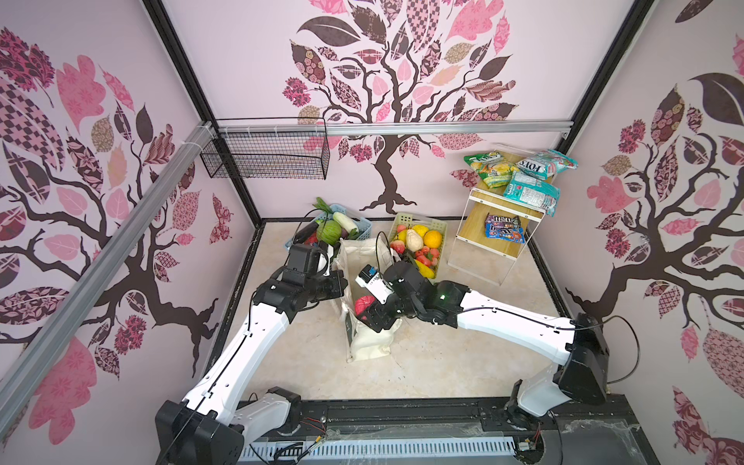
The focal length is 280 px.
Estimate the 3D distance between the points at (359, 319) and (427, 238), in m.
0.51
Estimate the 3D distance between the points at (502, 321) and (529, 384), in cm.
24.4
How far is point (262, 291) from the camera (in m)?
0.52
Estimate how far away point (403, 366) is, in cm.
84.7
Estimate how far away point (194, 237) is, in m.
0.86
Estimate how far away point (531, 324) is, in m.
0.47
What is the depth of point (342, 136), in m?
0.99
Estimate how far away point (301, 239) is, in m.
1.05
